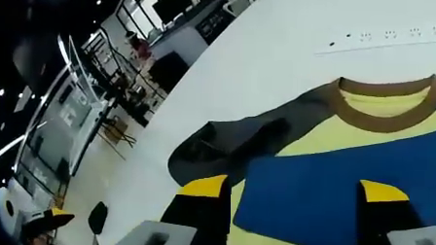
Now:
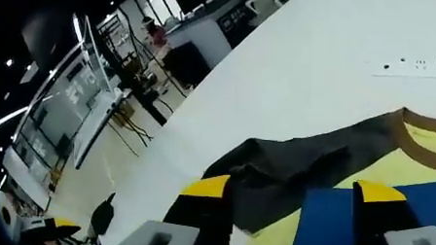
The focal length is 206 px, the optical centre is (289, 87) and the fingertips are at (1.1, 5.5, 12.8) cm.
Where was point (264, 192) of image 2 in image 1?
[212, 165]
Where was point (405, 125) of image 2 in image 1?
[341, 93]
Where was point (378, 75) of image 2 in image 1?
[323, 52]
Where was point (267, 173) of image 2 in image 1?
[218, 149]
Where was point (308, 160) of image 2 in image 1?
[250, 134]
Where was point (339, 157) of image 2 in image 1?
[279, 128]
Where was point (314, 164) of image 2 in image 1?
[254, 137]
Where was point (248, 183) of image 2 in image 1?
[200, 159]
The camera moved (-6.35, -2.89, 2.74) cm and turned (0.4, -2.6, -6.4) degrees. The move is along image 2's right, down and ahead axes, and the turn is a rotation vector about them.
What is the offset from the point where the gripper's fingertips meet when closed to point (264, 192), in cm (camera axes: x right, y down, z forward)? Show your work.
In image 1: (212, 165)
Lens distortion: too large to triangulate
Depth by eye ≈ 20.5 cm
Right of the camera ≈ -2.8 cm
Down from the camera ≈ 11.5 cm
Offset = (right, down, depth) - fingertips = (-2.8, 11.5, 20.5) - (1.1, 5.5, 12.8) = (-3.9, 6.0, 7.7) cm
Would the fingertips close on that exact spot? no
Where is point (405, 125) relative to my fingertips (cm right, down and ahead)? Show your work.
In image 1: (341, 93)
Lens distortion: too large to triangulate
Depth by eye ≈ 21.4 cm
Right of the camera ≈ 13.7 cm
Down from the camera ≈ 4.5 cm
Offset = (right, down, depth) - fingertips = (13.7, 4.5, 21.4) - (1.1, 5.5, 12.8) = (12.6, -1.0, 8.6) cm
Would the fingertips close on that exact spot? no
